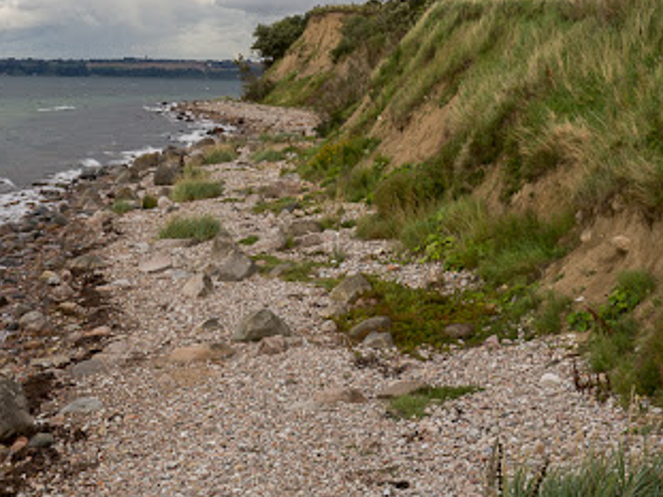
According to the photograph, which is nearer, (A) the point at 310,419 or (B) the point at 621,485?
(B) the point at 621,485

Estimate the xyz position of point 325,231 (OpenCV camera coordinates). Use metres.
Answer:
(-0.17, -0.44, 22.07)

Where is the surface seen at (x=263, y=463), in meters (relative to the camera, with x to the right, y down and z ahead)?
(-0.82, 2.58, 10.21)

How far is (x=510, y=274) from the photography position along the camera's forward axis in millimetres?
14917

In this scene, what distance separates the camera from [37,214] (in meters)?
32.8

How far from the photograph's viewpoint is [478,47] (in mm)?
24748

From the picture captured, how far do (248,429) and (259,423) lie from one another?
0.69 ft

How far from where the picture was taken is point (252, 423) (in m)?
11.5

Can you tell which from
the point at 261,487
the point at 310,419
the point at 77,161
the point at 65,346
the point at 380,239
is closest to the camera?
the point at 261,487

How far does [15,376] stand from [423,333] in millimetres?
7369

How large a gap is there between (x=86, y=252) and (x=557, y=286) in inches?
613

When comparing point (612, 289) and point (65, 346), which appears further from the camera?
point (65, 346)

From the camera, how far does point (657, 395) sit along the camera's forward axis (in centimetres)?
1009

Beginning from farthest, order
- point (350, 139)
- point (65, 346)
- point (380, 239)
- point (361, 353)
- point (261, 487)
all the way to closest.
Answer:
point (350, 139), point (380, 239), point (65, 346), point (361, 353), point (261, 487)

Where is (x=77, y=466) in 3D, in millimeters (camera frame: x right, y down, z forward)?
(-3349, 2869, 11200)

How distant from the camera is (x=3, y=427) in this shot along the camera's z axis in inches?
493

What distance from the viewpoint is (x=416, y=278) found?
55.0 ft

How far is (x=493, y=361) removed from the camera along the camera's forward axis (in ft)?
40.5

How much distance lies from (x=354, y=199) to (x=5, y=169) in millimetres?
32562

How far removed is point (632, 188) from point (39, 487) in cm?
940

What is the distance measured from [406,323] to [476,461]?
5.10 metres

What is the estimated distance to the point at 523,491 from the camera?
300 inches

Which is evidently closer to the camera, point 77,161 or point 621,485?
point 621,485
